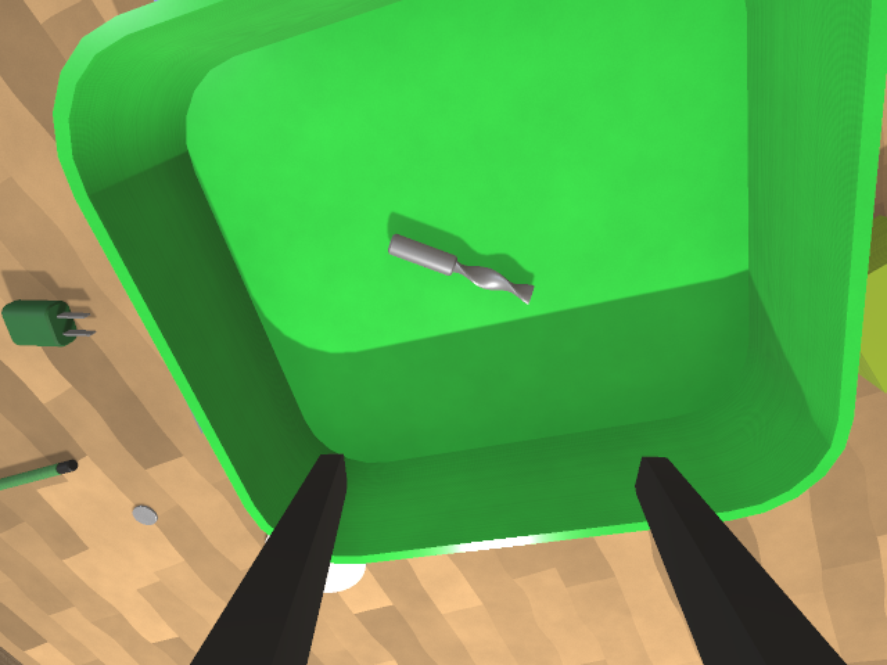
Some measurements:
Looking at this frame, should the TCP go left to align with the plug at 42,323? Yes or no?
Yes.
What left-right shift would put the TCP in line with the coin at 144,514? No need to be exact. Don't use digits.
Left two hundred sixty-four millimetres.
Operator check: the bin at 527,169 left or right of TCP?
Right.
